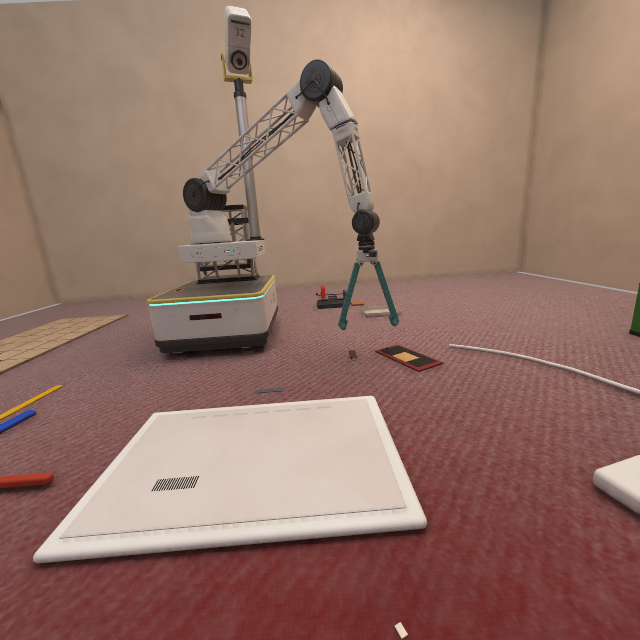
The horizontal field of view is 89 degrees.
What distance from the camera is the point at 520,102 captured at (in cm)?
294.7

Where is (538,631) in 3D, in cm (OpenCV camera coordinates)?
(28.2, 40.2, 41.8)

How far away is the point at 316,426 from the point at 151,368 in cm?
89.5

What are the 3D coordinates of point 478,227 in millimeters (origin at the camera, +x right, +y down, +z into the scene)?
(1575, -919, 3217)

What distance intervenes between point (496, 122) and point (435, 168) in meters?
0.664

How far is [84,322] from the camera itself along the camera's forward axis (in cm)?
227.6

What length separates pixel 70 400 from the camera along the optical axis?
1142mm

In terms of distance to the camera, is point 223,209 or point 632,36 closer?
point 223,209

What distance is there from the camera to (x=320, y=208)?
3105 millimetres

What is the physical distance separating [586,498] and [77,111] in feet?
13.234

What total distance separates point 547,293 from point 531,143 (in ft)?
5.542

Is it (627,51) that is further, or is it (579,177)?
(579,177)

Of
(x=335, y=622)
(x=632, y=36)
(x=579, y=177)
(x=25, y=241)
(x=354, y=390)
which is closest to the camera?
(x=335, y=622)

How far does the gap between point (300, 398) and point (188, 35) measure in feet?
10.761

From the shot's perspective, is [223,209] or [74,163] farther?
[74,163]

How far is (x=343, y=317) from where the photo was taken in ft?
4.339

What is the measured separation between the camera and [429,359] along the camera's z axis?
1.262 meters

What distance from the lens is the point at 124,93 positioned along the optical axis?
9.164 feet

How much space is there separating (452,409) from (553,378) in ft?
1.388

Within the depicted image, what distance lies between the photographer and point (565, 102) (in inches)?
103.66

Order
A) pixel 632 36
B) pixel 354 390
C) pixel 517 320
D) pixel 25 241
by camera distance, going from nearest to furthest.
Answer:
pixel 354 390 < pixel 517 320 < pixel 632 36 < pixel 25 241

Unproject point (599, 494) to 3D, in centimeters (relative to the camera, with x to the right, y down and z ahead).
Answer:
(53.3, 33.3, 61.7)

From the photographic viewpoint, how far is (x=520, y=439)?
0.786 m
